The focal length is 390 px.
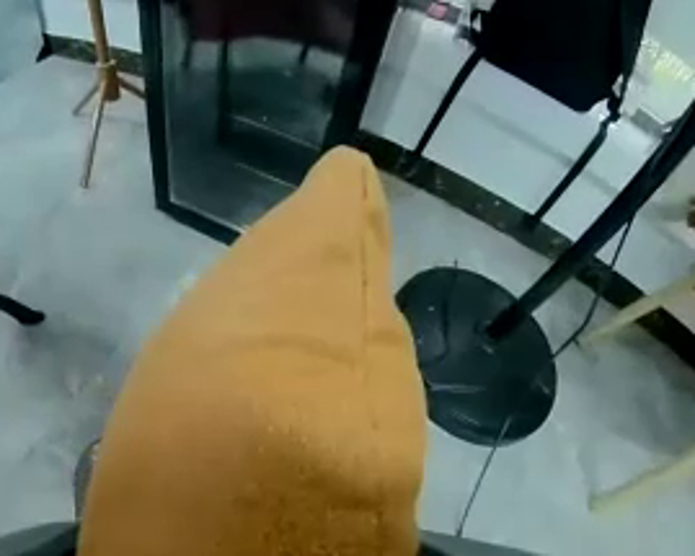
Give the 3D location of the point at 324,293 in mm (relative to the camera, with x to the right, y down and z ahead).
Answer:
(-4, 3, 69)

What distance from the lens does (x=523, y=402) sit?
76.1 cm

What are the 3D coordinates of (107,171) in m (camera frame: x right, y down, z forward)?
(-0.589, -0.291, 0.863)

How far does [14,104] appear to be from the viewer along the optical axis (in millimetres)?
961

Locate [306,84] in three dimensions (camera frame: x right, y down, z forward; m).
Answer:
(-0.048, -0.275, 0.539)

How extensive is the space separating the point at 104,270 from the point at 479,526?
34.09 inches

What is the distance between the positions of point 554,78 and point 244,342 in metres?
1.05

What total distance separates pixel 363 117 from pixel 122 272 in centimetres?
53.4

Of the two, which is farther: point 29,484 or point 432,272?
point 432,272

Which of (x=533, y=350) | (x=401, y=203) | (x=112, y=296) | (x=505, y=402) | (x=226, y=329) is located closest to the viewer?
(x=226, y=329)

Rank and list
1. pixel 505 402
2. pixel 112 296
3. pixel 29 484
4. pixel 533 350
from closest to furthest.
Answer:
pixel 29 484, pixel 112 296, pixel 505 402, pixel 533 350

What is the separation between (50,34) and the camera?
1.14 m

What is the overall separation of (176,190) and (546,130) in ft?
2.82

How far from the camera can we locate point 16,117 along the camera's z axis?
0.92m

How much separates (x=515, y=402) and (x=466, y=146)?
2.079 ft

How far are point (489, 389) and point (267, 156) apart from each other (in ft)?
1.93

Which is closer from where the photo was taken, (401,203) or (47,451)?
(47,451)

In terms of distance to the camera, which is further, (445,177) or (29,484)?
(445,177)

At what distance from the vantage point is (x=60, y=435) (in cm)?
47.6

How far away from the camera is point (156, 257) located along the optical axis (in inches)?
29.40

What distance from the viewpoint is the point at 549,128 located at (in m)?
0.93

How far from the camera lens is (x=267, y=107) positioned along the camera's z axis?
58.2 centimetres

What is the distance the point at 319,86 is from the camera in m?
0.54
